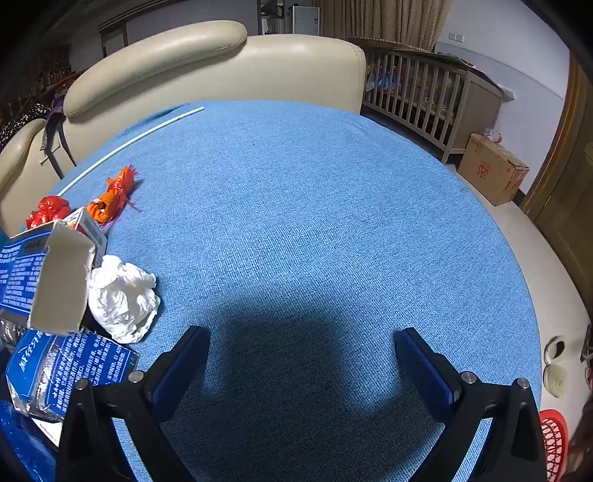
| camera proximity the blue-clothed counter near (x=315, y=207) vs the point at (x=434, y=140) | The blue-clothed counter near (x=315, y=207) |
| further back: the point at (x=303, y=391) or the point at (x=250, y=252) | The point at (x=250, y=252) |
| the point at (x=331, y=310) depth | 4 in |
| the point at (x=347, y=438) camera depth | 3 in |
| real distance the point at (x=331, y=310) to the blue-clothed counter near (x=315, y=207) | 3 in |
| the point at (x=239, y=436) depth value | 3 in |
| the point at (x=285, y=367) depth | 4 in |
